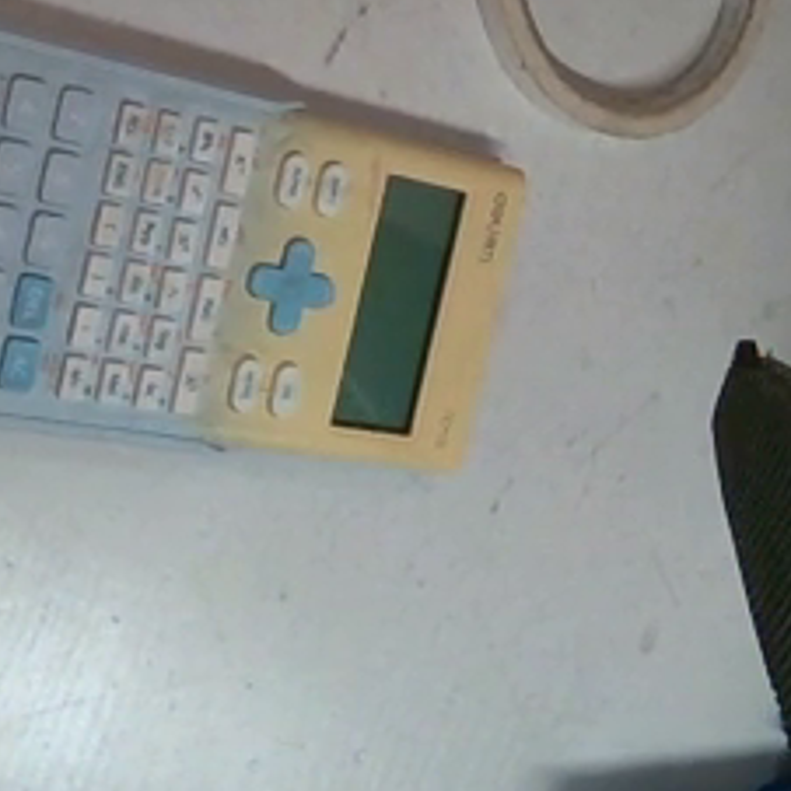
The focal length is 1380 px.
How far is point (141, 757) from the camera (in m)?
0.324
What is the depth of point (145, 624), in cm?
32.0
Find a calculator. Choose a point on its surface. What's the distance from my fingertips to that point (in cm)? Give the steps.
Where the fingertips would meet: at (285, 381), depth ≈ 14.9 cm
Calculator: at (64, 236), depth ≈ 28.2 cm
Ahead = object depth - fingertip depth = 28.2 - 14.9 = 13.3 cm
Right of the fingertips ≈ -4.7 cm
Down from the fingertips ≈ -1.4 cm
Distance = sqrt(ahead^2 + right^2 + down^2) = sqrt(13.3^2 + (-4.7)^2 + (-1.4)^2) = 14.2 cm
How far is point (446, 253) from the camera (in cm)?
32.8
